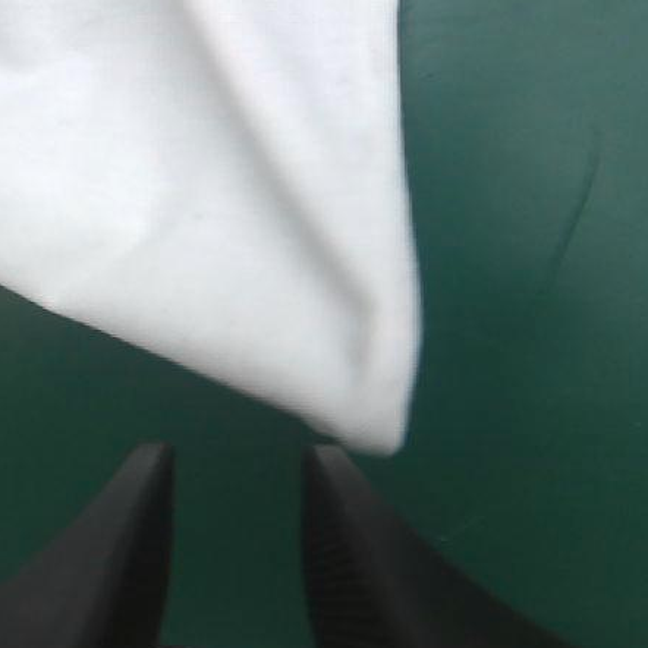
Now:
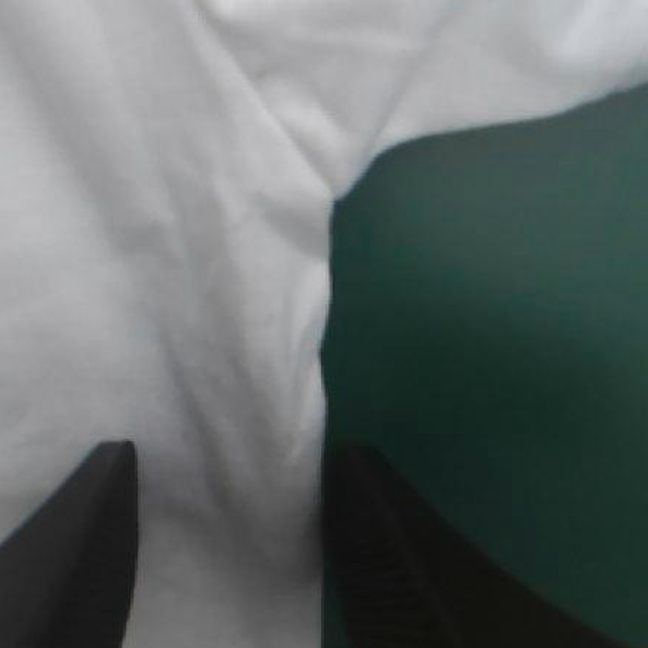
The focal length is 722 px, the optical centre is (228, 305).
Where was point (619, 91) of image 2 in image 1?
out of view
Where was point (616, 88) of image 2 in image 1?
out of view
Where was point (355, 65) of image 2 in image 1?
out of view
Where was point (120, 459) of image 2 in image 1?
on the gripper
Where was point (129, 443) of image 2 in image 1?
on the gripper
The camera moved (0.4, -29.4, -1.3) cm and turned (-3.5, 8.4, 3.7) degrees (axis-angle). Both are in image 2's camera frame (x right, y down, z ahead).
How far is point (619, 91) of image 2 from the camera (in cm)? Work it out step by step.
Same point in image 1: out of view, so can't triangulate
Depth by eye ≈ 9.9 cm
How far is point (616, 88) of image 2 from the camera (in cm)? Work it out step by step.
Same point in image 1: out of view, so can't triangulate
Depth by eye ≈ 9.9 cm
